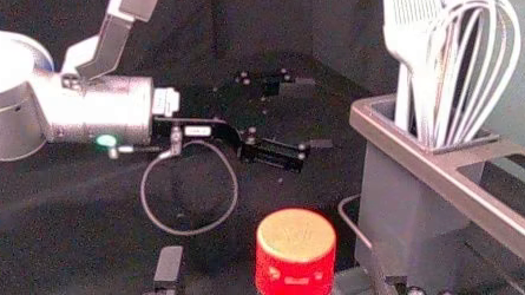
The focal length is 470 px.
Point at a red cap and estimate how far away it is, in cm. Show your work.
Pixel: (295, 237)
Edges: (257, 257), (334, 260)
Apparent size = sqrt((334 - 257)**2 + (260 - 257)**2) = 77 px
Actual size ~ 2.7 cm
Distance = focal length * actual size / apparent size = 470 * 2.7 / 77 = 16.5 cm
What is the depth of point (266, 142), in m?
0.371
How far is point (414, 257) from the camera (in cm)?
27.1
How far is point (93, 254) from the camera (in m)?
0.396
